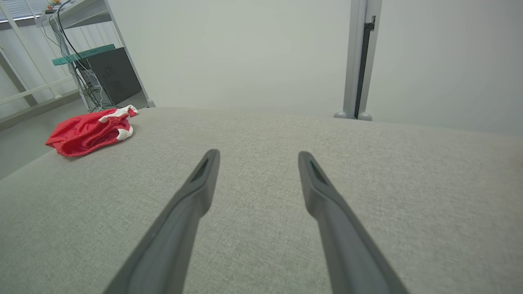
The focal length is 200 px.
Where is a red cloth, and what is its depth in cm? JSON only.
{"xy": [93, 130], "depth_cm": 37.4}
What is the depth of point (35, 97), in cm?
220.7
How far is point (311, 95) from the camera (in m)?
0.645
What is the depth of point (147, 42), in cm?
85.4
